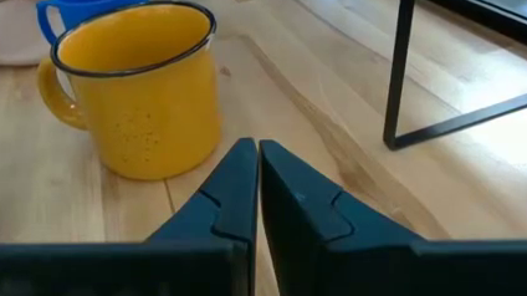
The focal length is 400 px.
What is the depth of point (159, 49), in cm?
32.6
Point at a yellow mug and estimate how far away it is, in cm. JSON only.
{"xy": [143, 88], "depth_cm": 24.3}
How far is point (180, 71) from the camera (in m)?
0.25
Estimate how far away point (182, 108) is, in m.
0.26
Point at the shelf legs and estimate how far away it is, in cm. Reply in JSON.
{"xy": [404, 26], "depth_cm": 24.7}
